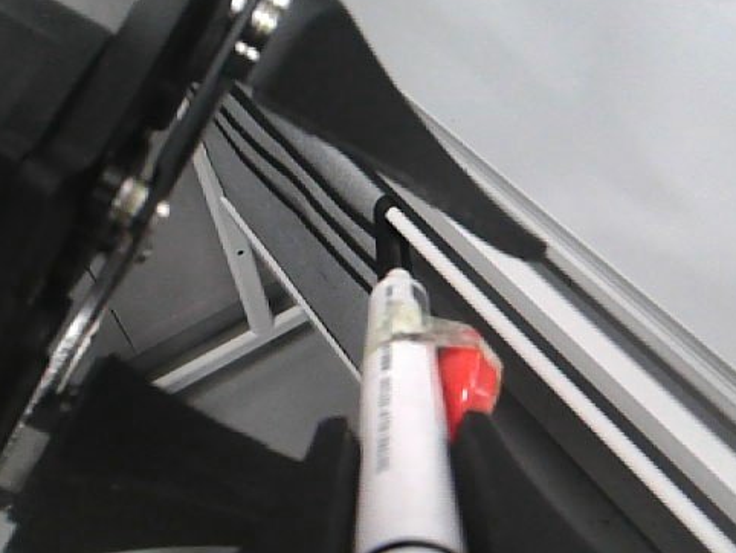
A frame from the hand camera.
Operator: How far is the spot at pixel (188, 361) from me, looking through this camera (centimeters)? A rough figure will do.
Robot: 121
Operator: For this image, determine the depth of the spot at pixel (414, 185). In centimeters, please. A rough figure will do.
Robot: 15
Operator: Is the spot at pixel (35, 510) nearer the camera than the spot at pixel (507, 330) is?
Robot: yes
